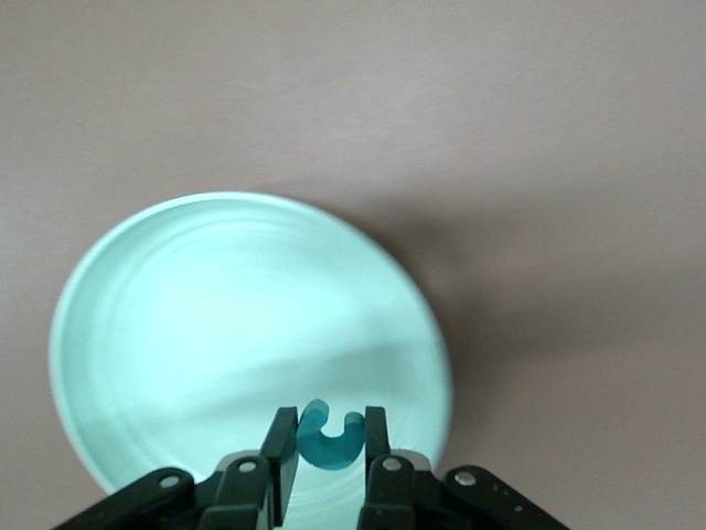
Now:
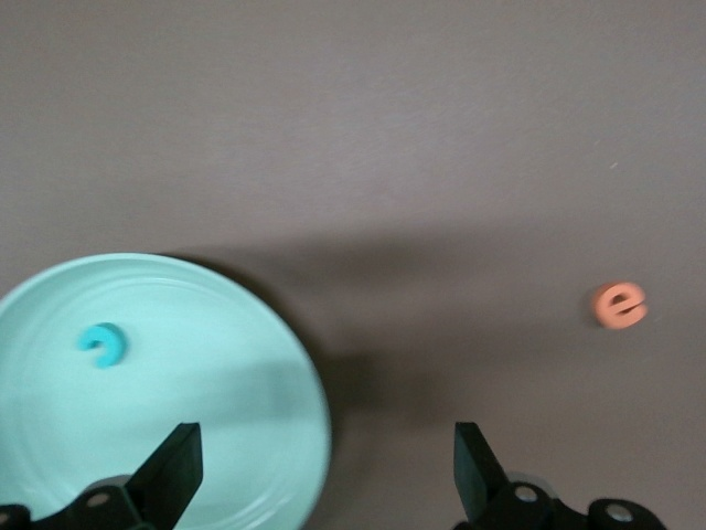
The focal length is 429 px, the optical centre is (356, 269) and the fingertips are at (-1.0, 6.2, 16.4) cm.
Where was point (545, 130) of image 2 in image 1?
out of view
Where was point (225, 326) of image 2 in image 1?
[331, 280]
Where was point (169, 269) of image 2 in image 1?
[266, 211]
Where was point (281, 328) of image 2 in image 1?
[400, 282]
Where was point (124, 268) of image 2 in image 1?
[215, 212]
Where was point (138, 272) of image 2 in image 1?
[231, 215]
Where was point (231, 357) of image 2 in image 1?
[339, 317]
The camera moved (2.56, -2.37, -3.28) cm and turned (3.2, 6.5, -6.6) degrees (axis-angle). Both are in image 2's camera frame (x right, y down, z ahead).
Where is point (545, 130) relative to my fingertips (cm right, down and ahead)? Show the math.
Match in image 1: out of view, so can't triangulate
Estimated depth ≈ 22.7 cm
Right of the camera = (x - centre x) · depth / focal length = (545 - 356) · 22.7 / 429 = 10.0 cm
Down from the camera = (y - centre y) · depth / focal length = (130 - 269) · 22.7 / 429 = -7.4 cm
Offset = (right, down, depth) - fingertips = (10.0, -7.4, 22.7) - (-1.0, 6.2, 16.4) = (11.0, -13.6, 6.3) cm
Between the fingers? no
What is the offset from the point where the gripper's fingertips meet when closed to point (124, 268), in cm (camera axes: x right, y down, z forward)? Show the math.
Match in image 1: (215, 212)
Lens distortion: small
Corrected for the turn = (215, 212) rotated by (-3.2, -6.5, 6.6) degrees = (167, 215)
Parallax in y = 215 - 268 = -53 px
Pixels from centre = 215 - 269 = -54 px
Depth = (focal length · move down - pixels from centre · move ahead) / parallax = (429 · (-2.37) - (-54) · (-3.28)) / (-53) = (-1016.73 - 177.12) / (-53) = -1193.85 / (-53) = 22.5 cm
Right of the camera ≈ -12.3 cm
Down from the camera ≈ -0.1 cm
Offset = (right, down, depth) - fingertips = (-12.3, -0.1, 22.5) - (-1.0, 6.2, 16.4) = (-11.3, -6.3, 6.1) cm
Between the fingers? no
